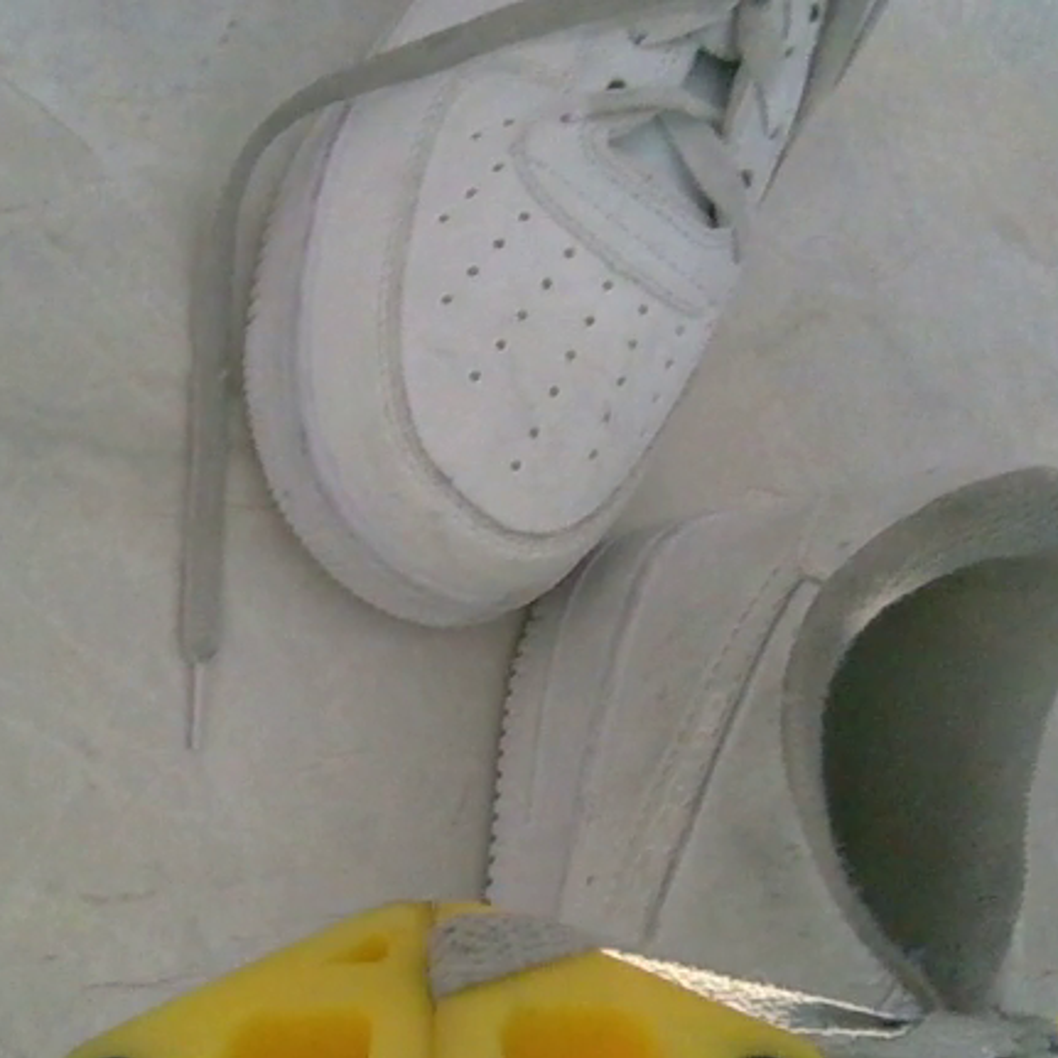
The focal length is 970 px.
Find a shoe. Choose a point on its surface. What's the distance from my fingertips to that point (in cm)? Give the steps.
Where the fingertips would meet: at (436, 957), depth ≈ 9.3 cm
Shoe: at (776, 710), depth ≈ 15.9 cm
Ahead = object depth − fingertip depth = 15.9 − 9.3 = 6.6 cm
Right of the fingertips ≈ 5.7 cm
Down from the fingertips ≈ -1.6 cm
Total distance = √(ahead² + right² + down²) = √(6.6² + 5.7² + (-1.6)²) = 8.9 cm
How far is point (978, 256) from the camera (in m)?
0.36
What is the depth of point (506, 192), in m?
0.18
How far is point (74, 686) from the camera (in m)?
0.19
